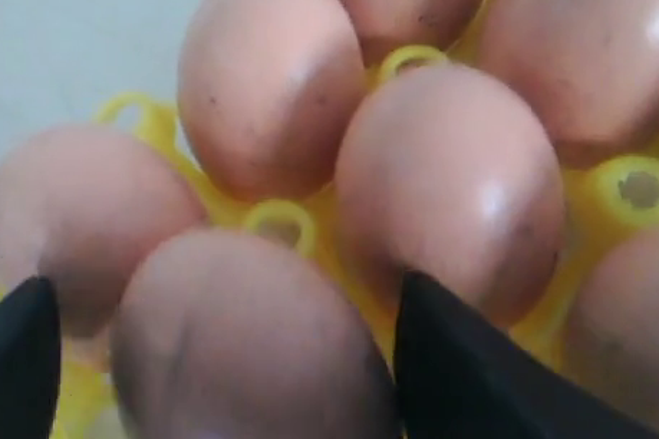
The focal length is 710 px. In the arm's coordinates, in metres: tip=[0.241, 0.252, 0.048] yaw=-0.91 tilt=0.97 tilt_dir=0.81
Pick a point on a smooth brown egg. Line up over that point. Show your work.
Smooth brown egg: at (587, 23)
Going straight down, the gripper lands at: (227, 326)
Error right in the picture ≈ 0.068 m
Error up in the picture ≈ 0.048 m
Picture right, in the arm's axes = (cos(yaw), sin(yaw)) = (cos(-0.91), sin(-0.91)) = (0.614, -0.790)
Picture up, in the arm's axes = (-sin(yaw), cos(yaw)) = (0.790, 0.614)
Move = error right × picture right + error up × picture up = 0.068 × (0.614, -0.790) + 0.048 × (0.790, 0.614) = (0.080, -0.024) m
New position = tip + move = (0.241, 0.252) + (0.080, -0.024) = (0.321, 0.228) m
Length of the move = √(0.080² + (-0.024)²) = 0.084 m
Lined up before moving (within 0.02 m)? 0.084 ≥ 0.02, so no
